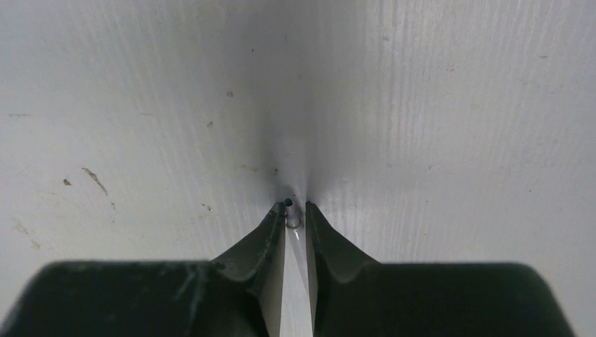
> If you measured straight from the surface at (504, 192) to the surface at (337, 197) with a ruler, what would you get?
0.077 meters.
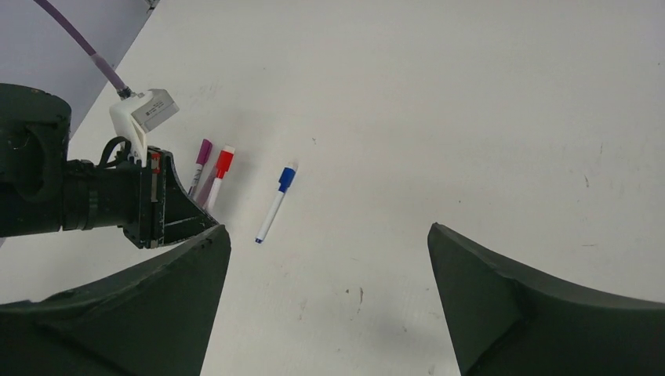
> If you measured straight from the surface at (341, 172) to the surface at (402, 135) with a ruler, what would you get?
0.091 meters.
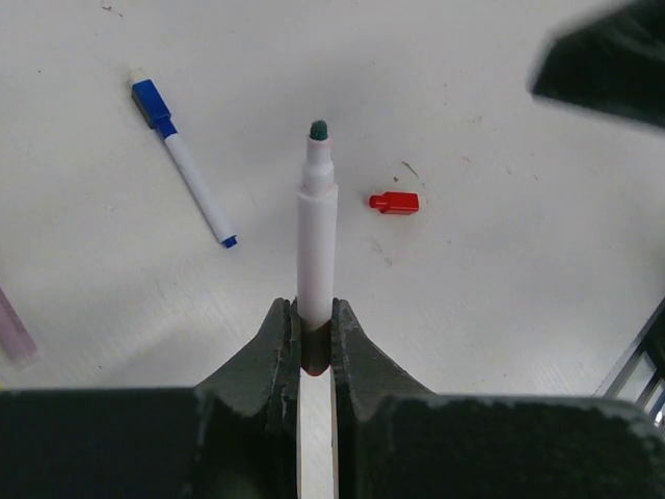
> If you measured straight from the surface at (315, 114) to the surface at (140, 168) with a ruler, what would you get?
0.119 meters.
